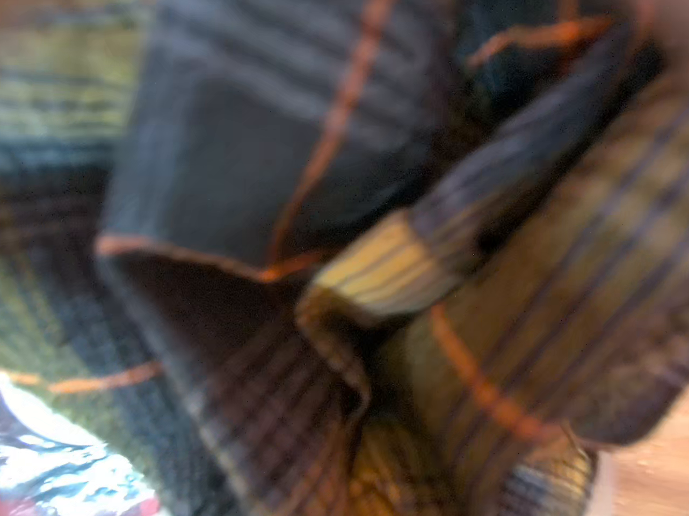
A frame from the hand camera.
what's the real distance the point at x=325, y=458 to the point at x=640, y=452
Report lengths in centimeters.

about 14 centimeters

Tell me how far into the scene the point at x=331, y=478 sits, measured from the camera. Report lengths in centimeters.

about 7 centimeters

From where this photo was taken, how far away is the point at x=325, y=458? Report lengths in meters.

about 0.07 meters

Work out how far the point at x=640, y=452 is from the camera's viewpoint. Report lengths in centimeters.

about 13 centimeters

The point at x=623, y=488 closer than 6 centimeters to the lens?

no

